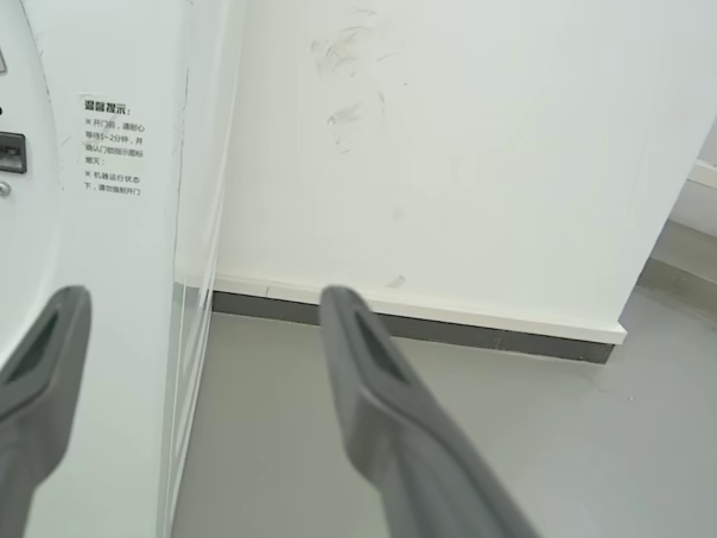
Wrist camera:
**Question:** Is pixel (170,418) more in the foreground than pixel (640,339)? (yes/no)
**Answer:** Yes

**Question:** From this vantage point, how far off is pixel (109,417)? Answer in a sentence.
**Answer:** The distance between the lens and pixel (109,417) is 0.358 m.

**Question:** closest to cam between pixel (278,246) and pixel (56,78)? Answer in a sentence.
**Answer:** Depth-wise, of pixel (278,246) and pixel (56,78), the nearer is pixel (56,78).

